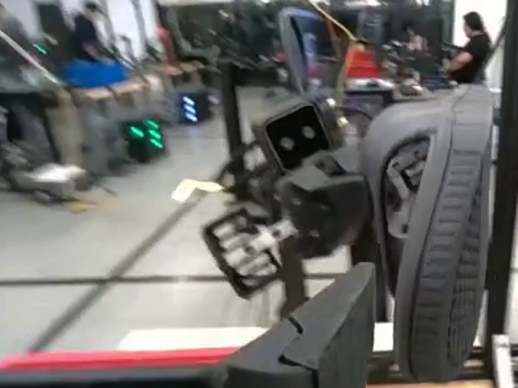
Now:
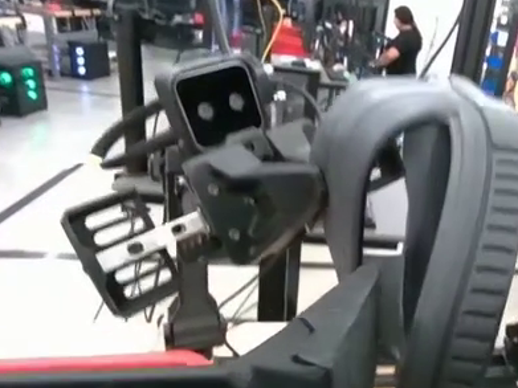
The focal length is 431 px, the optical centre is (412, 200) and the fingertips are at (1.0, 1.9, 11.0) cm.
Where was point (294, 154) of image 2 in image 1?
[352, 167]
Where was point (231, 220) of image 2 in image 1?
[311, 223]
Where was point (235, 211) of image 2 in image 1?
[314, 215]
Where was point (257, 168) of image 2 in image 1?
[325, 182]
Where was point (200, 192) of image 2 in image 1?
[288, 204]
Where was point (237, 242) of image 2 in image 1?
[318, 240]
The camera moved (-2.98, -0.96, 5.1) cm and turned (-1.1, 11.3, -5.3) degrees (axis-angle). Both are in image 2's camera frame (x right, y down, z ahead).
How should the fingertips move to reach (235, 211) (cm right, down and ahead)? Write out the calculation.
Same point in image 1: (314, 215)
Lens distortion: small
Corrected for the turn = (314, 215) rotated by (1.1, -11.3, 5.3) degrees = (219, 194)
Shift in y = 194 − 211 = -17 px
Pixels from centre = 194 − 200 = -6 px
Depth = (focal length × move down − pixels from centre × move ahead) / shift = (431 × (-0.96) − (-6) × 5.1) / (-17) = (-413.76 − (-30.6)) / (-17) = -383.16 / (-17) = 22.5 cm
Right of the camera = (x − centre x) × depth / focal length = (235 − 412) × 22.5 / 431 = -9.2 cm
Down from the camera = (y − centre y) × depth / focal length = (211 − 200) × 22.5 / 431 = 0.6 cm
Offset = (right, down, depth) − fingertips = (-9.2, 0.6, 22.5) − (1.0, 1.9, 11.0) = (-10.2, -1.3, 11.5) cm
Between the fingers? no
